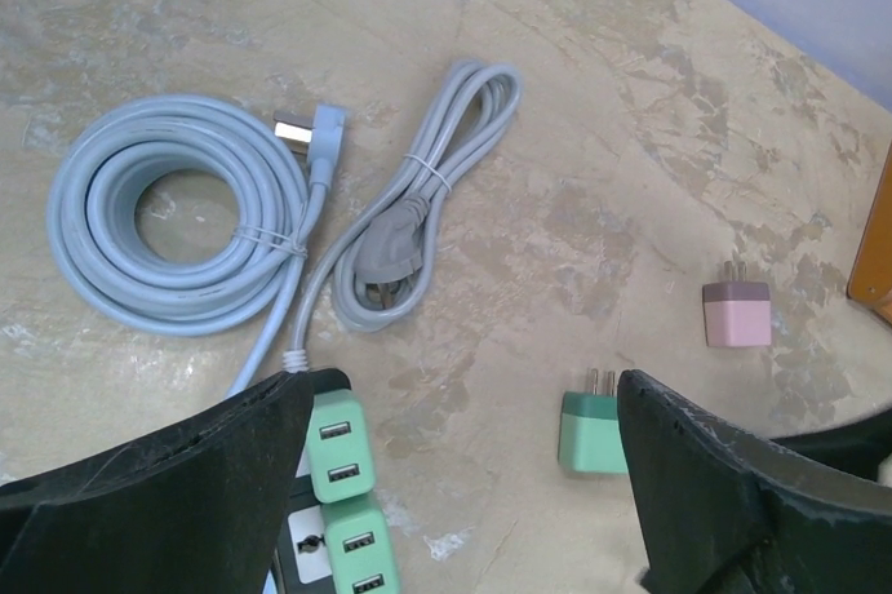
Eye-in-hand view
how far left-right is the pink plug relative to the hand
Reply in plain English.
From here, 17.6 cm to the right.
Going 34 cm along the direction the fingers point: short of the pink plug still? (Y/N)
N
